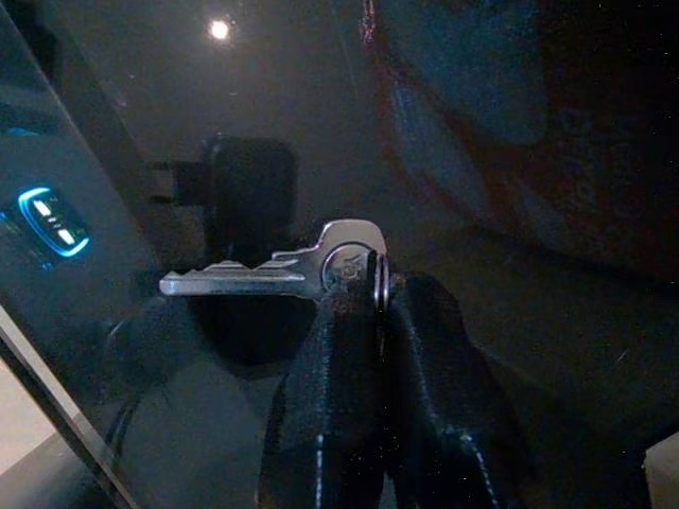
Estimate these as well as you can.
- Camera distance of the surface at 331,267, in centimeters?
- By my estimate, the surface at 331,267 is 11.1cm from the camera.
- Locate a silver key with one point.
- 249,278
